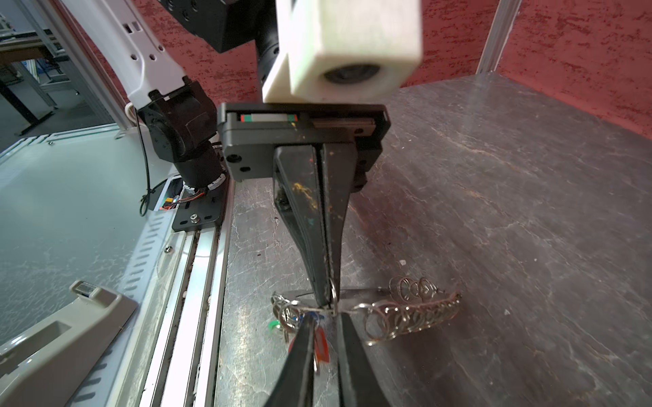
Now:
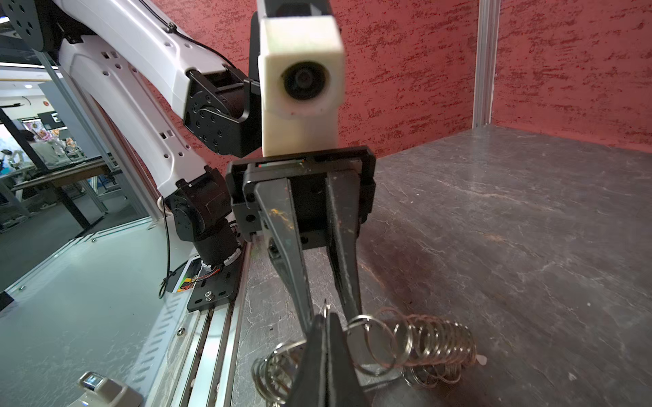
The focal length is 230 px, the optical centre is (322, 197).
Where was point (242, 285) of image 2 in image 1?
[228, 211]
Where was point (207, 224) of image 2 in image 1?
[188, 146]
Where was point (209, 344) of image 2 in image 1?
[198, 262]
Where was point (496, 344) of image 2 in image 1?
[455, 284]
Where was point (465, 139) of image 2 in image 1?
[467, 86]
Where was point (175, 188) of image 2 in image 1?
[149, 101]
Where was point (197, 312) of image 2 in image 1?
[183, 233]
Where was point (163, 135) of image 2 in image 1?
[128, 28]
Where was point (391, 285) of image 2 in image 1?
[373, 226]
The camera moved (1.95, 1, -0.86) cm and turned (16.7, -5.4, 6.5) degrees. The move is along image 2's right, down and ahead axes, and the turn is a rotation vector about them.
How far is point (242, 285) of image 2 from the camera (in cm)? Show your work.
Same point in image 1: (228, 211)
Lens distortion: small
Without the rotation = (228, 211) rotated by (-16.7, 5.4, -6.5) degrees = (253, 290)
Disparity in x = 253 − 242 = 11 px
Pixels from centre = 253 − 322 = -69 px
Depth = (focal length × move right − pixels from centre × move ahead) / disparity = (230 × 1.95 − (-69) × (-0.86)) / 11 = (448.5 − 59.34) / 11 = 389.16 / 11 = 35.4 cm
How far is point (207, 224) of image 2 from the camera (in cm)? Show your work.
Same point in image 1: (188, 146)
Lens distortion: small
Without the rotation = (188, 146) rotated by (-16.7, 5.4, -6.5) degrees = (216, 228)
Disparity in x = 216 − 207 = 9 px, too small to triangulate
Estimated depth ≈ 33.5 cm
